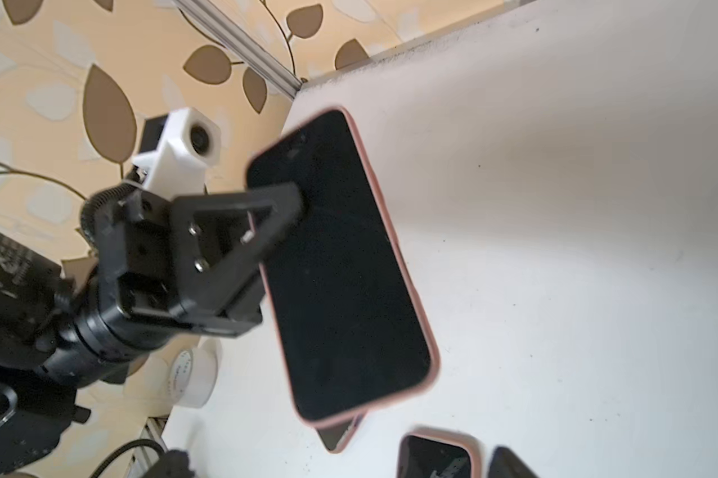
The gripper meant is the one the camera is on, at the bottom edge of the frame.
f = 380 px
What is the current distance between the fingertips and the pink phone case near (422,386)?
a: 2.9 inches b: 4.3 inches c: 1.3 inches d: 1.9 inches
a: 2.9 inches
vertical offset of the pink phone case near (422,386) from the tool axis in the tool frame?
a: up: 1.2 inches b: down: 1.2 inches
b: down: 1.2 inches
